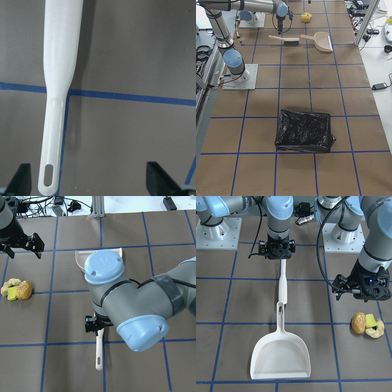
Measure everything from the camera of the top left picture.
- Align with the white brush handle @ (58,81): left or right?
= left
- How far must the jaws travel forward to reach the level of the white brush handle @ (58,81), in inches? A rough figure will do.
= 3
